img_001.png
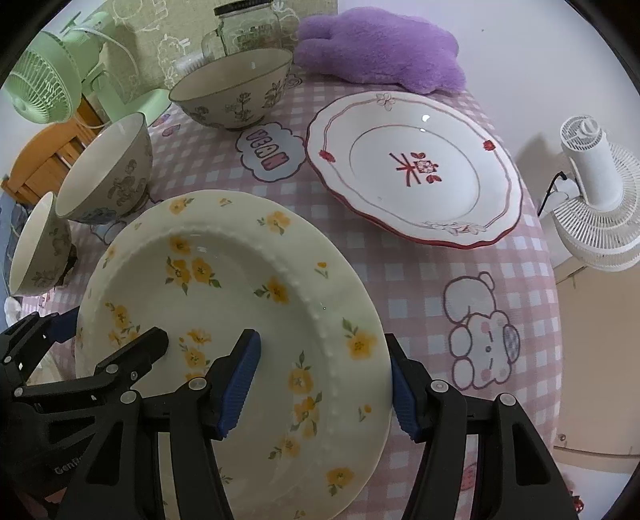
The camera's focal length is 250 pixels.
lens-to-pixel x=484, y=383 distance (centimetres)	12.3
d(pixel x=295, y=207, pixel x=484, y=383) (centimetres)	18.3
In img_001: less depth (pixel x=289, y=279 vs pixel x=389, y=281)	pixel x=289, y=279
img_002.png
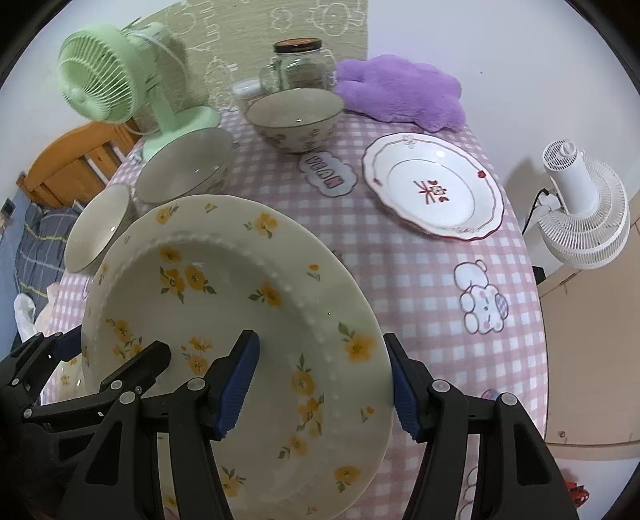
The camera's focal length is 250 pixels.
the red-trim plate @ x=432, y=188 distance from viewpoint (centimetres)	26.7
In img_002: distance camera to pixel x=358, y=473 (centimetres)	8.0
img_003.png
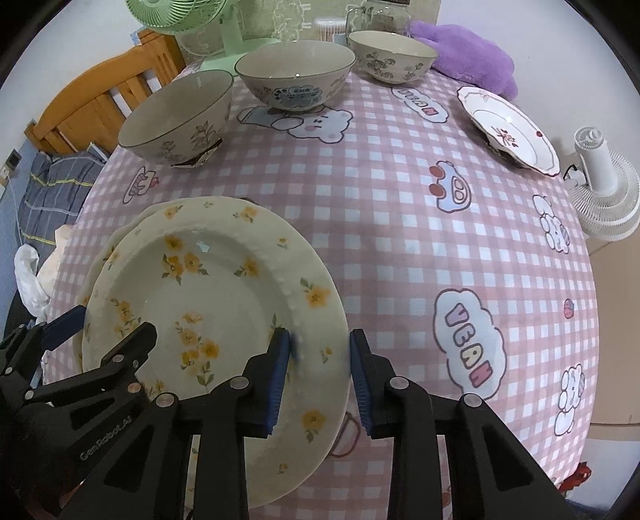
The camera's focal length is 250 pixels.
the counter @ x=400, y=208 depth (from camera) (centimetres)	19.5
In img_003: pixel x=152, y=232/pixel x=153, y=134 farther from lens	pixel x=153, y=134
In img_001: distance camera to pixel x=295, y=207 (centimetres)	17.7
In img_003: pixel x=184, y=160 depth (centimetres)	19.0
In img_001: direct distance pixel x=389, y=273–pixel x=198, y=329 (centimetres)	12.3
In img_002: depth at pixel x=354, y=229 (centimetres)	25.1
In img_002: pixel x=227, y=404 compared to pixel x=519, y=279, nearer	pixel x=227, y=404
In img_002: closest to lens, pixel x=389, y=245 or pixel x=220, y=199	pixel x=220, y=199
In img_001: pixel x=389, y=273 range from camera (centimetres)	15.5
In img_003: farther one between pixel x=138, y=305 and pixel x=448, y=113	pixel x=448, y=113
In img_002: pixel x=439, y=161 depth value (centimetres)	28.0
